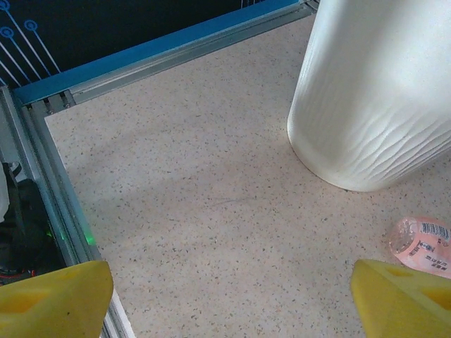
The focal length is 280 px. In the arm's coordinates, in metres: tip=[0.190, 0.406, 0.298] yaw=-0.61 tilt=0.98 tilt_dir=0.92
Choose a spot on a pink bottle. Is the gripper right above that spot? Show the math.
Pink bottle: pixel (418, 239)
Where the gripper would land: (215, 315)
Error right in the picture ≈ 0.247 m
Error up in the picture ≈ 0.078 m
Picture right, in the arm's axes = (cos(yaw), sin(yaw)) = (cos(-0.61), sin(-0.61)) = (0.820, -0.573)
Picture up, in the arm's axes = (-sin(yaw), cos(yaw)) = (0.573, 0.820)
Move = error right × picture right + error up × picture up = 0.247 × (0.820, -0.573) + 0.078 × (0.573, 0.820) = (0.247, -0.078) m
New position = tip + move = (0.190, 0.406) + (0.247, -0.078) = (0.437, 0.328) m
Distance to move = √(0.247² + (-0.078)²) = 0.259 m
Lined up (within 0.02 m)? 0.259 ≥ 0.02, so no
